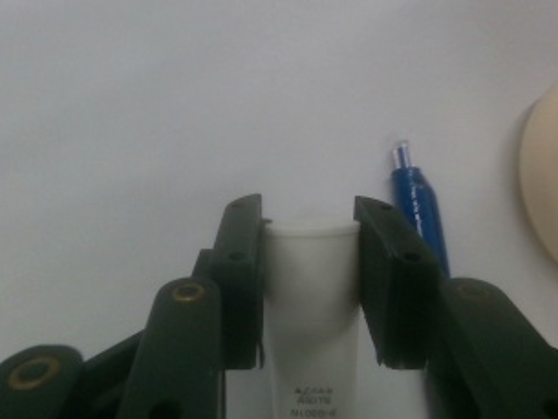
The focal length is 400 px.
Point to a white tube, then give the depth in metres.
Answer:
(310, 295), 0.089 metres

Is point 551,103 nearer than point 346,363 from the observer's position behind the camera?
No

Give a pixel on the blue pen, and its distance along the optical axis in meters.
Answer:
(419, 209), 0.139 meters

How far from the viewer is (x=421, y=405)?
0.440 feet

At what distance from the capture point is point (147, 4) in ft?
0.490

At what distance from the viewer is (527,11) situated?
0.176m

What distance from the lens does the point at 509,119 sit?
0.163 meters

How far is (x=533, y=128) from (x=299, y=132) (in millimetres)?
86

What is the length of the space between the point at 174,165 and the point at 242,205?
0.163 ft

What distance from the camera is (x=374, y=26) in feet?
0.533

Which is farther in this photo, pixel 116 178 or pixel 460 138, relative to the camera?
pixel 460 138

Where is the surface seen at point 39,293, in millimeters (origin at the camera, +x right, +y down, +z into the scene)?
(-76, 27, 123)

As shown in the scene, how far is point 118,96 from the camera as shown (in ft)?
0.460

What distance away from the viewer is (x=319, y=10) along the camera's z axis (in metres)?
0.160

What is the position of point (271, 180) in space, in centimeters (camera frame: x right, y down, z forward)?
(-0.3, -1.1, 14.2)

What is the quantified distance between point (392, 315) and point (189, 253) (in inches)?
3.03

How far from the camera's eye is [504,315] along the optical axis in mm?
65

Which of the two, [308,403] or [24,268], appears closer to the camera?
[308,403]
